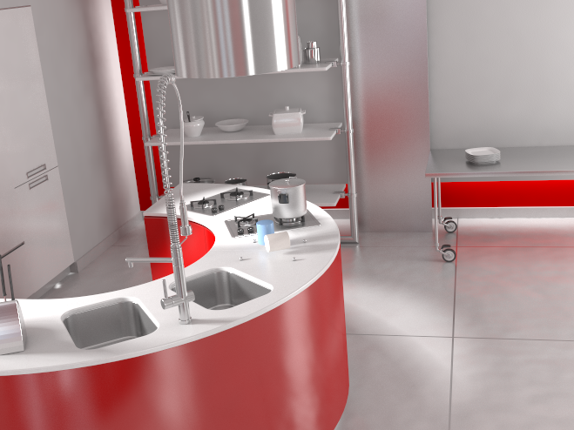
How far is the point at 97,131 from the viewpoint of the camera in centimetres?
636

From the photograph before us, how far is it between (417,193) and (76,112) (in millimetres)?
2774

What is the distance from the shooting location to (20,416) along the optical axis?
107 inches

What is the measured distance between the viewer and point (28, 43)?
5.37 metres

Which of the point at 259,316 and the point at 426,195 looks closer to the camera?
the point at 259,316

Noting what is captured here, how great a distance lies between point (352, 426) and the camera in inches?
147

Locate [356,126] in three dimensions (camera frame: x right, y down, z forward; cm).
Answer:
(55, -70, 612)

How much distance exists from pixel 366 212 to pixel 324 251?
2857mm

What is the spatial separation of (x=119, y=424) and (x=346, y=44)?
3.67m

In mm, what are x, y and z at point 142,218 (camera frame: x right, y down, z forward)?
(-1349, 28, 7190)

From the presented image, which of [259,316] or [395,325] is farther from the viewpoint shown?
[395,325]

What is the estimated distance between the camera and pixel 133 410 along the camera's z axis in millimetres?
2772

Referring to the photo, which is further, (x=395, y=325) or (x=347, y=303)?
(x=347, y=303)

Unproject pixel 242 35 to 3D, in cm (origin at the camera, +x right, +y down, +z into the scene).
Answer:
(-21, -85, 362)

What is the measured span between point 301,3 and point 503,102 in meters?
1.72

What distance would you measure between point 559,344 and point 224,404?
225 cm

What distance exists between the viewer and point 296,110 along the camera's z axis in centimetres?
592

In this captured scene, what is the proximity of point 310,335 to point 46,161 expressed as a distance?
3.12 metres

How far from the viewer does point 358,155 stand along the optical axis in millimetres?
6189

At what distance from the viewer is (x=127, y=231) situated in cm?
688

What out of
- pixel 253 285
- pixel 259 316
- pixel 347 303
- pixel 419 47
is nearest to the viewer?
pixel 259 316

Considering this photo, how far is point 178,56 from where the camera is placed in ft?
12.4

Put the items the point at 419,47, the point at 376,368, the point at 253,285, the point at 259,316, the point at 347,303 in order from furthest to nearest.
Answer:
the point at 419,47 → the point at 347,303 → the point at 376,368 → the point at 253,285 → the point at 259,316
